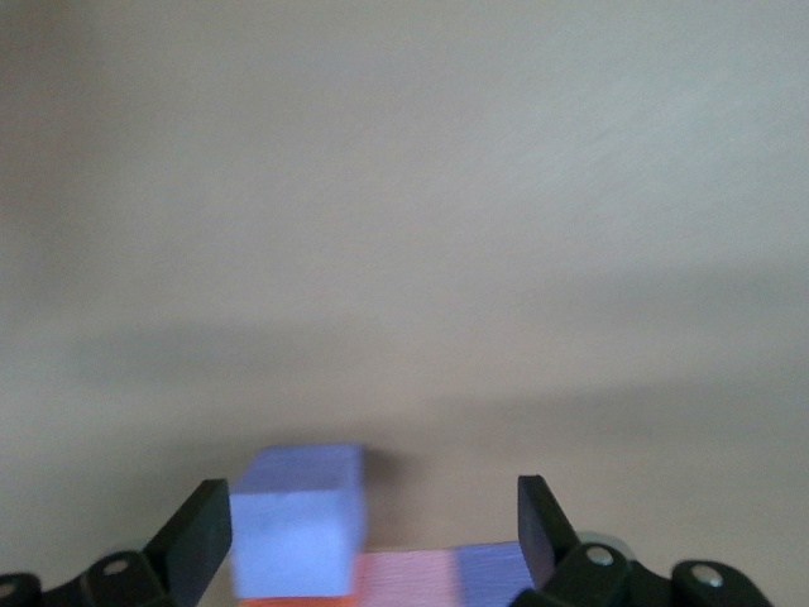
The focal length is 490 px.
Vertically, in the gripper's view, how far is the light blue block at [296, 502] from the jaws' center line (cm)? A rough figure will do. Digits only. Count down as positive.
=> 5
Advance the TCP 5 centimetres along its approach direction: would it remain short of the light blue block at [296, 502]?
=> Yes
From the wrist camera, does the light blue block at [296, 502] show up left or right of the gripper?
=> left
